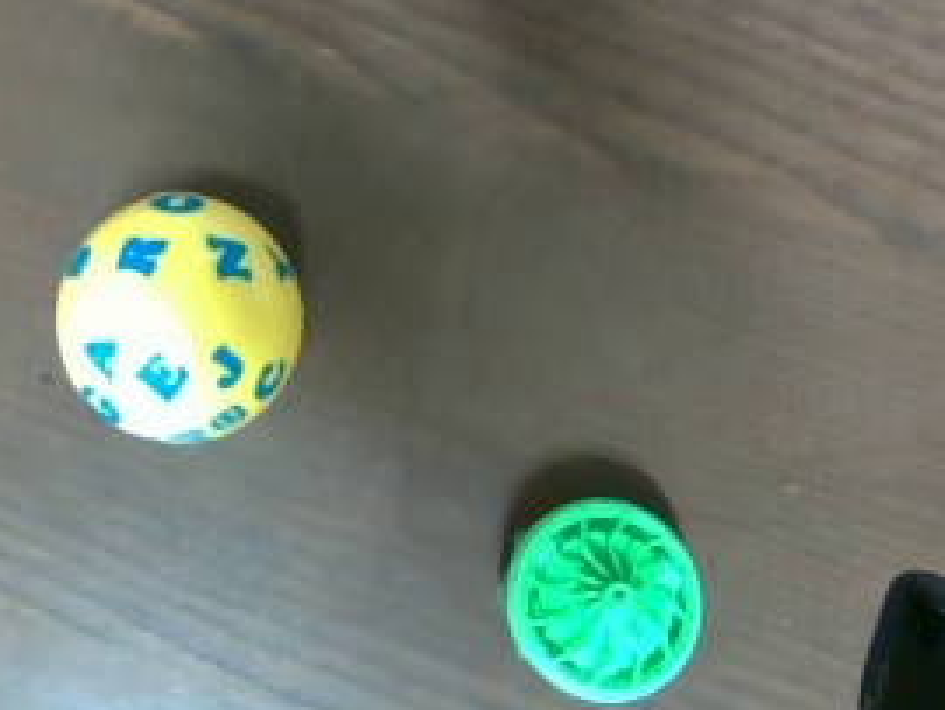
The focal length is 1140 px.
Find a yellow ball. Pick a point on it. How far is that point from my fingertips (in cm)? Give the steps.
Where the fingertips would meet: at (297, 634), depth ~ 9.5 cm
Yellow ball: at (180, 288), depth ~ 28.1 cm
Ahead = object depth - fingertip depth = 28.1 - 9.5 = 18.6 cm
Right of the fingertips ~ -3.1 cm
Down from the fingertips ~ -2.0 cm
Distance = sqrt(ahead**2 + right**2 + down**2) = sqrt(18.6**2 + (-3.1)**2 + (-2.0)**2) = 19.0 cm
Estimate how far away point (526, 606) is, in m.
0.300
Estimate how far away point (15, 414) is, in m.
0.336
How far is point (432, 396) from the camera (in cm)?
33.9
